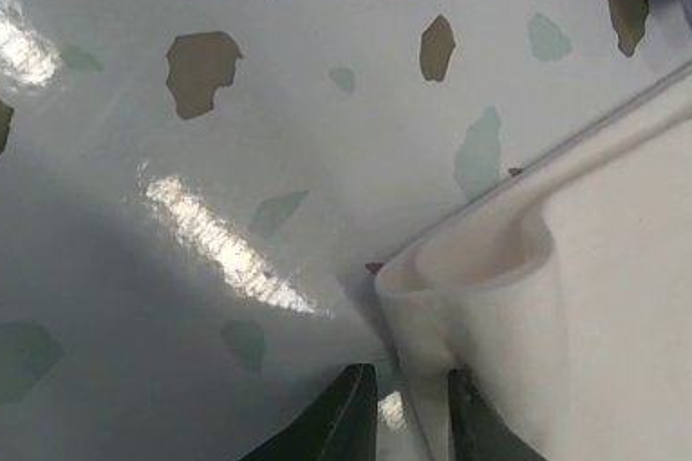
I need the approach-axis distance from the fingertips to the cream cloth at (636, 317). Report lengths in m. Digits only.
0.04
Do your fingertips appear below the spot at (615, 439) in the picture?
no
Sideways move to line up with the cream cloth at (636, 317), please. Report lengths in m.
right: 0.06
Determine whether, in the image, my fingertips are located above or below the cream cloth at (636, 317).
below
